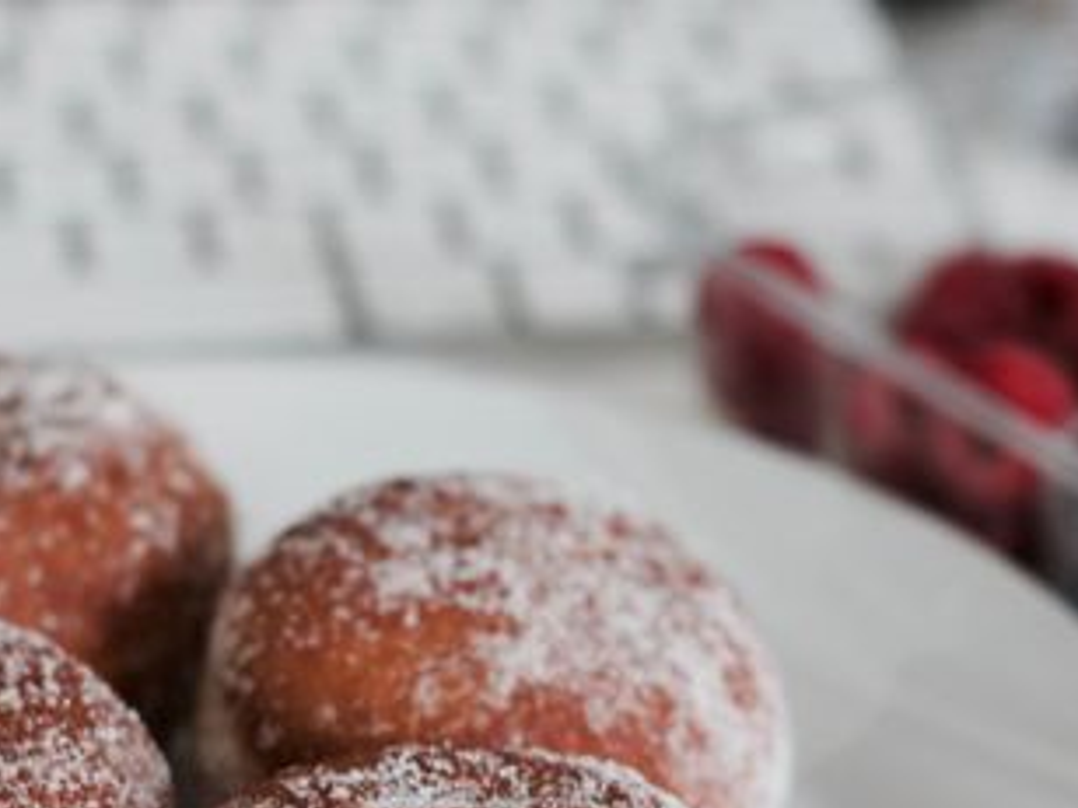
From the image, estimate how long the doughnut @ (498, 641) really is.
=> 6.1 cm
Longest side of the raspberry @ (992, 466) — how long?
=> 2.5 cm
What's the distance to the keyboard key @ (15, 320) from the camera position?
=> 60.1 cm
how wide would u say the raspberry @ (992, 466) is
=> 1.7 cm
